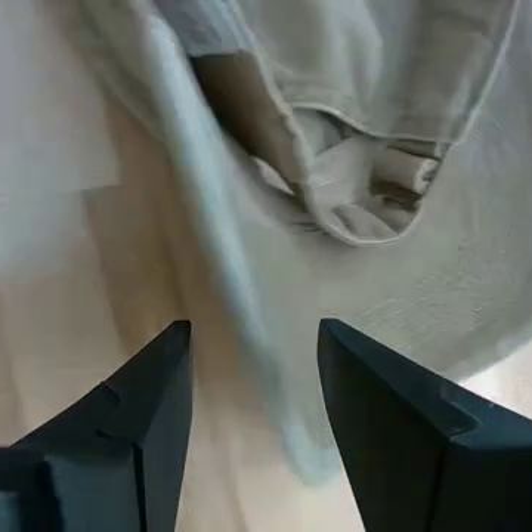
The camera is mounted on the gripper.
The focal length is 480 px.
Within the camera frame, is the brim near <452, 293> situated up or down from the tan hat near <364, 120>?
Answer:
down
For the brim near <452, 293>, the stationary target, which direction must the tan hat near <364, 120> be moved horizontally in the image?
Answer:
right
